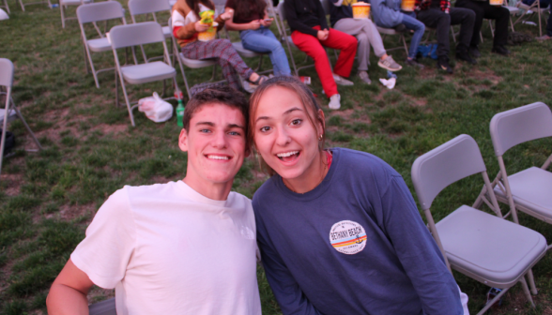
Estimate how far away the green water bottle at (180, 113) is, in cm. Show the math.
Edge pixels: (181, 99), (178, 126)
True size ≈ 33.4 cm
Size in pixels = √((181 - 178)² + (126 - 99)²) = 27 px
Focal length ≈ 370 px
Depth = focal length × true size / size in pixels = 370 × 33.4 / 27 = 457.7 cm
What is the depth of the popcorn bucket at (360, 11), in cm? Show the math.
Edge pixels: (352, 9), (370, 9)
True size ≈ 27.6 cm
Size in pixels = 370 - 352 = 18 px
Depth = focal length × true size / size in pixels = 370 × 27.6 / 18 = 567.3 cm
